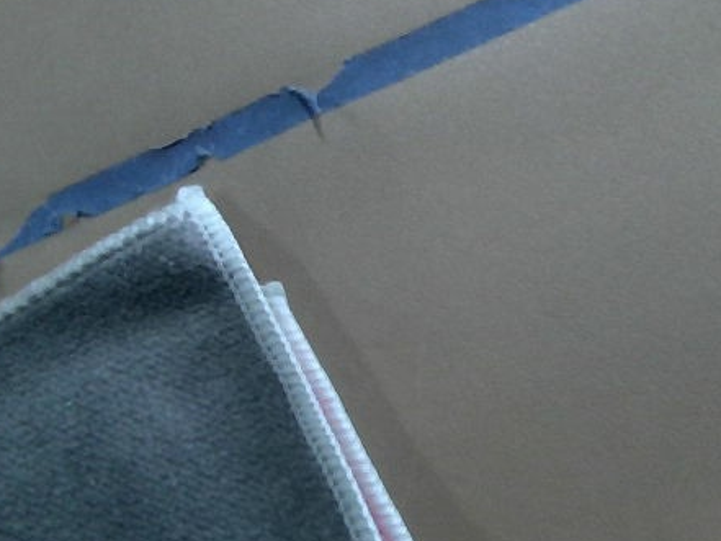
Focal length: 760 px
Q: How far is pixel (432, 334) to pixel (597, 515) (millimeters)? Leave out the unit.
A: 53
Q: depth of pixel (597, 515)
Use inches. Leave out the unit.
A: 6.3
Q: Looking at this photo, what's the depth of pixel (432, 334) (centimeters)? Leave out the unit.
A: 17.1
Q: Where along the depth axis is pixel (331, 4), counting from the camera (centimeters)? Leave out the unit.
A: 18.4
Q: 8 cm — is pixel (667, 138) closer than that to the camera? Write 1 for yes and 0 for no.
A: 0
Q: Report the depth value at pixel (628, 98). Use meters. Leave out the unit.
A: 0.168
